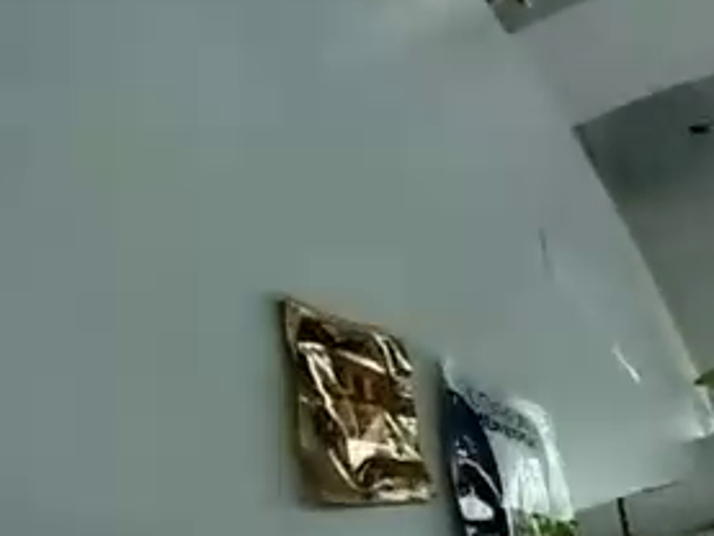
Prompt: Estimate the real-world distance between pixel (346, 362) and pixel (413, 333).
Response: 48 mm

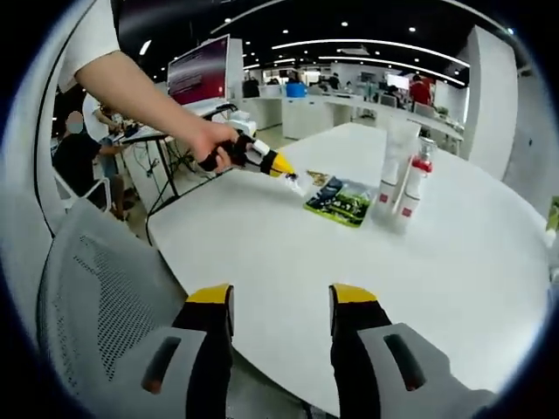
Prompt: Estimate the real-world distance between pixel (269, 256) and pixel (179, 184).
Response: 1987 mm

